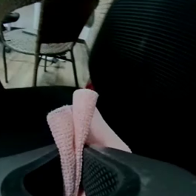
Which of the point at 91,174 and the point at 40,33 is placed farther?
the point at 40,33

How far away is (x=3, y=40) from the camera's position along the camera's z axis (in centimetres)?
40.5

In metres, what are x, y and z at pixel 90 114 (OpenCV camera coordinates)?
(-0.007, 0.015, 0.105)

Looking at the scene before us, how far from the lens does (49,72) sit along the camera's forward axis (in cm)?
105.3

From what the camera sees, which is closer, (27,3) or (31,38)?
(27,3)

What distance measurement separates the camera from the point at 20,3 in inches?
9.87

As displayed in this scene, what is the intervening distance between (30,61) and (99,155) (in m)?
1.35

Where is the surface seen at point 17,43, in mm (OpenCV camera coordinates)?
(-421, -290, 447)

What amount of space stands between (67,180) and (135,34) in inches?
6.89

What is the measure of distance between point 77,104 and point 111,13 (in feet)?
0.42

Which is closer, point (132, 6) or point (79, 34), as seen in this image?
point (132, 6)

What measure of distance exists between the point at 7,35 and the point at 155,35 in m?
0.75

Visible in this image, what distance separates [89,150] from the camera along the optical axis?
9.6 cm

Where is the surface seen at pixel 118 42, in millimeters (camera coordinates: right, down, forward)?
(29, -74, 140)

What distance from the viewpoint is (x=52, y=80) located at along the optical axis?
3.182 feet

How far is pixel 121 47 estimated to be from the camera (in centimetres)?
14.0

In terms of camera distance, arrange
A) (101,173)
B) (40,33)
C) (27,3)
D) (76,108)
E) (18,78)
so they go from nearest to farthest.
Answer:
(101,173) → (76,108) → (27,3) → (40,33) → (18,78)

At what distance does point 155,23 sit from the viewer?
0.10 m

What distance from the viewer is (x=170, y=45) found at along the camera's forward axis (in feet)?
0.34

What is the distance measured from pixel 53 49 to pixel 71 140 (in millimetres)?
555

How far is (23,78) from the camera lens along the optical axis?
0.85 metres

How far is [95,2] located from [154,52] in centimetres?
50.5

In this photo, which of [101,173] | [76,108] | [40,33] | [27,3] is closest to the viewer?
[101,173]
